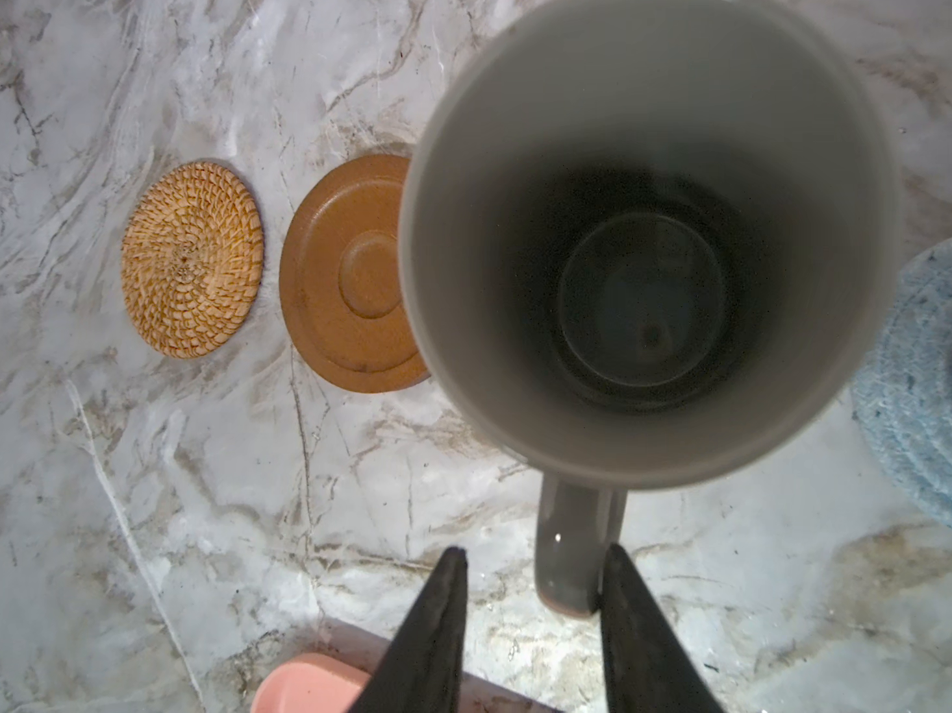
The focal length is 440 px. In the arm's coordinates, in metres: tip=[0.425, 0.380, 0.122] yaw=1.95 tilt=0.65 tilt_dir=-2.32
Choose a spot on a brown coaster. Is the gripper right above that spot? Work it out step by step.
Brown coaster: at (345, 319)
Going straight down, the gripper lands at: (529, 569)
Gap right in the image: about -0.124 m
Gap up in the image: about 0.064 m
Image right, in the arm's axes = (cos(yaw), sin(yaw)) = (cos(1.95), sin(1.95)) = (-0.370, 0.929)
Image up, in the arm's axes = (-sin(yaw), cos(yaw)) = (-0.929, -0.370)
Move = gap right * image right + gap up * image up = -0.124 * (-0.370, 0.929) + 0.064 * (-0.929, -0.370) = (-0.014, -0.139) m
Goal = tip + move = (0.425, 0.380) + (-0.014, -0.139) = (0.411, 0.241) m
Length of the move = sqrt((-0.014)^2 + (-0.139)^2) = 0.140 m
Lined up (within 0.02 m)? 0.140 >= 0.02, so no
